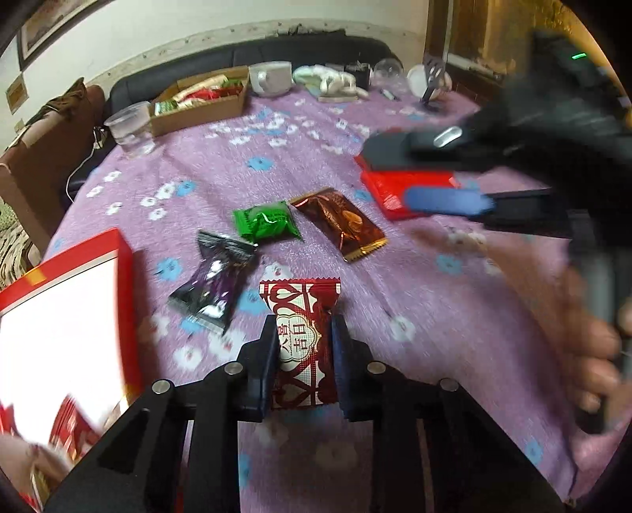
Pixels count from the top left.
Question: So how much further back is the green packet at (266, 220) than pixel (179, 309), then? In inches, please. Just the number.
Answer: 0.9

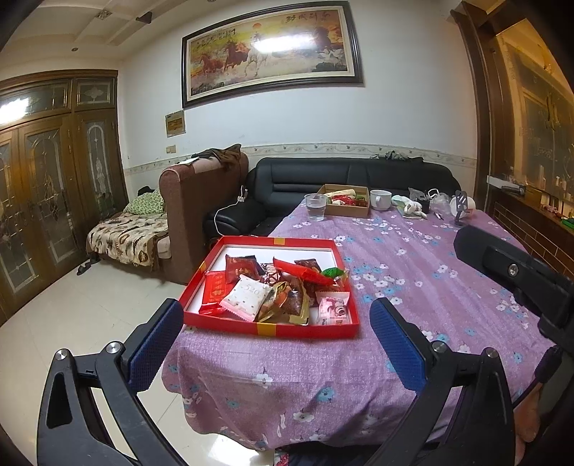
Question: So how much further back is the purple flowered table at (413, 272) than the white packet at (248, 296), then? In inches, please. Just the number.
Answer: 3.7

